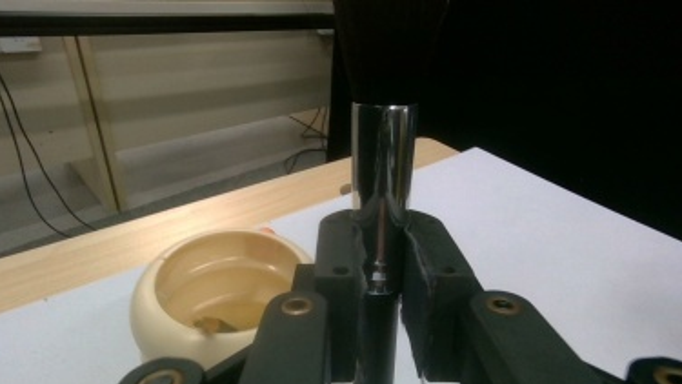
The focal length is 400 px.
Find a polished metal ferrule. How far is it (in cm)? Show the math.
Location: (381, 122)
Edge pixels: (377, 293), (384, 106)
Apparent span = √((384 − 377)² + (293 − 106)²) = 187 px
True span ≈ 4.2 cm
Distance from the camera = focal length × true span ÷ apparent span = 400 × 4.2 ÷ 187 = 9.0 cm
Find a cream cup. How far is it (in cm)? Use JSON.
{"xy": [210, 284], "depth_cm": 25.1}
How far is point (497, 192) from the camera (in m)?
0.536
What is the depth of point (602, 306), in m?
0.371
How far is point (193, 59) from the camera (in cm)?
139.2
